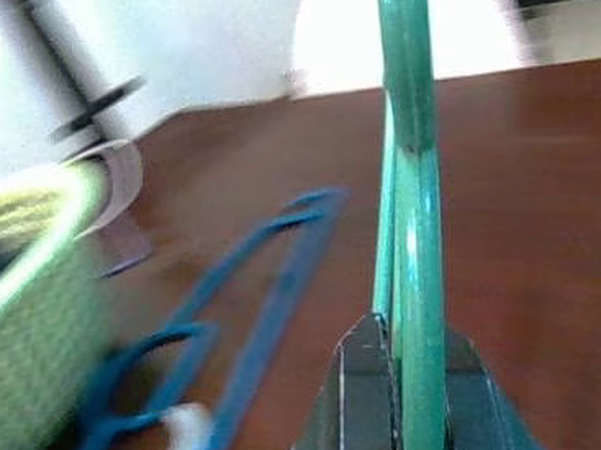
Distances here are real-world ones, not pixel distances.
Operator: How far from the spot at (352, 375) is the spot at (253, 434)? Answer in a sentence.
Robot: Going straight from the spot at (253, 434) to the spot at (352, 375) covers 18.7cm.
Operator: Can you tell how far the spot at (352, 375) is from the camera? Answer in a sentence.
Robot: The depth of the spot at (352, 375) is 8.2cm.
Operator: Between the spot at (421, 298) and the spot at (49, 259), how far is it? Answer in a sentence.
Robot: distance from the spot at (49, 259) to the spot at (421, 298) is roughly 23.8cm
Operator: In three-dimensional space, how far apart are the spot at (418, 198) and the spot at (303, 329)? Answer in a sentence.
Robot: As the crow flies, the spot at (418, 198) to the spot at (303, 329) is 24.0cm.
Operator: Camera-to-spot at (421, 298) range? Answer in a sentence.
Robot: The spot at (421, 298) sits 6.7cm from the camera.
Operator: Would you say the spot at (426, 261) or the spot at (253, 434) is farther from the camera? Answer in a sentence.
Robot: Between the spot at (253, 434) and the spot at (426, 261), the one that lies farther from the camera is the spot at (253, 434).
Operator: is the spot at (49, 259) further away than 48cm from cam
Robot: No.
